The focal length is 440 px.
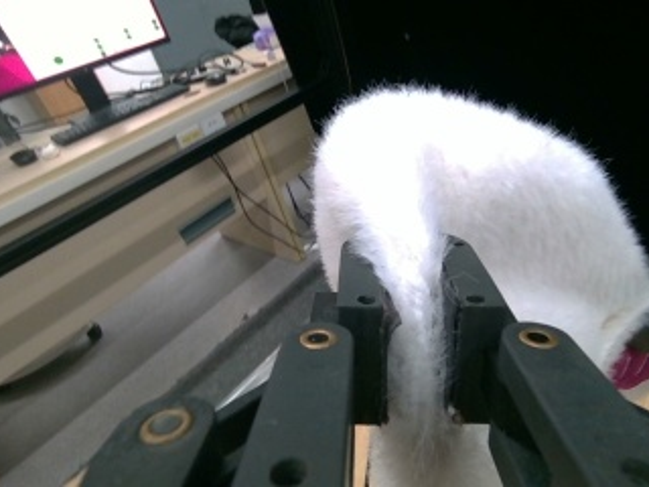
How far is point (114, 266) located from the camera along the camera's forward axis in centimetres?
131.4

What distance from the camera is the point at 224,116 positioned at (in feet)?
4.683

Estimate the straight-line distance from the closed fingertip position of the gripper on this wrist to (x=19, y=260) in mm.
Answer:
929

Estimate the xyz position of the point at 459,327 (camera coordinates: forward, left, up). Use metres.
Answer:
(0.077, -0.024, -0.015)

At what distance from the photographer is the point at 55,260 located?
3.958 feet

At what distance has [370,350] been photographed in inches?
3.15

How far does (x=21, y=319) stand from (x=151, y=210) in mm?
429

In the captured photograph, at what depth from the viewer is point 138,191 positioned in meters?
0.978

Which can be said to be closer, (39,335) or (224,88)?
(39,335)

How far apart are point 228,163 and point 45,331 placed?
713mm

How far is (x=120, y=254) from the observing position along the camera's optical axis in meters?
1.319

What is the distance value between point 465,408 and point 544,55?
121.6 cm

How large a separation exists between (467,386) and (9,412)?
1907 millimetres

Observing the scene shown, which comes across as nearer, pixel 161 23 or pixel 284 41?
pixel 284 41

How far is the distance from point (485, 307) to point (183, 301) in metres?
1.818

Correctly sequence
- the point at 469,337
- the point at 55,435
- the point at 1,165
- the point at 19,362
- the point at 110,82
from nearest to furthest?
1. the point at 469,337
2. the point at 19,362
3. the point at 1,165
4. the point at 55,435
5. the point at 110,82

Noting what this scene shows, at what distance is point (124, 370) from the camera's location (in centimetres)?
155.6

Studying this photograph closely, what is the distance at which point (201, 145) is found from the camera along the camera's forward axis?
1061 mm

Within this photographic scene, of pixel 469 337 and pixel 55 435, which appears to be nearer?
pixel 469 337

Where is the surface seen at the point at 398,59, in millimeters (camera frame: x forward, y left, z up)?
(1382, -237, 583)

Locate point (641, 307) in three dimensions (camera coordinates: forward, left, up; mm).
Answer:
(184, -141, -28)

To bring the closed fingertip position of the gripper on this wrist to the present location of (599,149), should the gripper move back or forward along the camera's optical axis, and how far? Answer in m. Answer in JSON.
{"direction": "forward", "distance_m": 0.986}

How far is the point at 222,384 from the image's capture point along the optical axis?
1381mm

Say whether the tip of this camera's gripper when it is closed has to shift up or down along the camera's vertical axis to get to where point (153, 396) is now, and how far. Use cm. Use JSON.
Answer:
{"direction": "down", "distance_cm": 47.4}

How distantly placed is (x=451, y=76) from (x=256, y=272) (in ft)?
3.408

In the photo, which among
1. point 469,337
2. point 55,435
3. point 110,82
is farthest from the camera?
point 110,82

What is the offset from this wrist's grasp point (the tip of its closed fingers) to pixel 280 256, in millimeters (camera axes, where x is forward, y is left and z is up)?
(1731, 194, -47)
